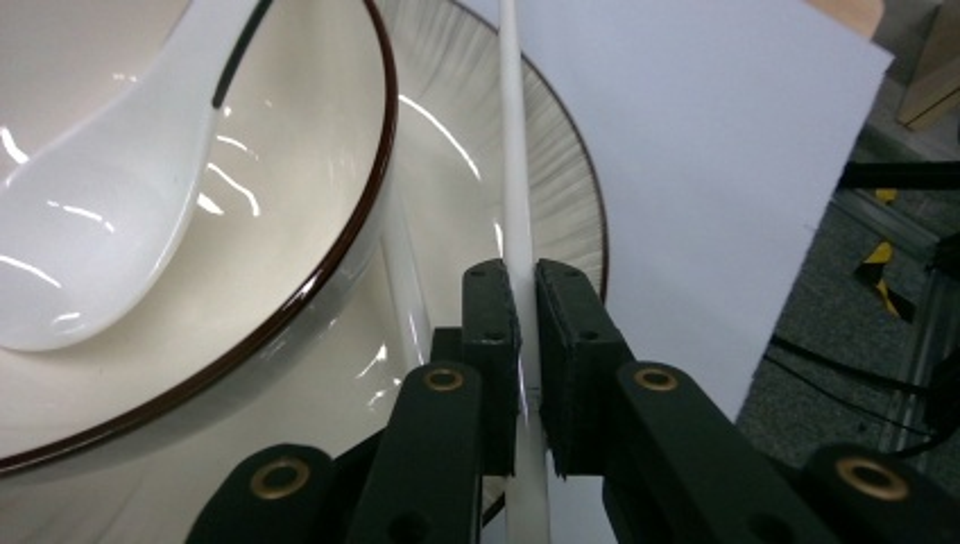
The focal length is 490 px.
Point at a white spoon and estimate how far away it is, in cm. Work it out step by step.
Pixel: (98, 198)
Edge pixels: (84, 123), (184, 228)
Span in pixels = √((184 - 84)² + (228 - 123)²) = 145 px
Real span ≈ 3.0 cm
Depth = focal length × real span / span in pixels = 490 × 3.0 / 145 = 10.1 cm
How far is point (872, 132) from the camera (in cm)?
117.1
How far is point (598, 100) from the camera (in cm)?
18.4
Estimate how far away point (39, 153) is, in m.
0.10
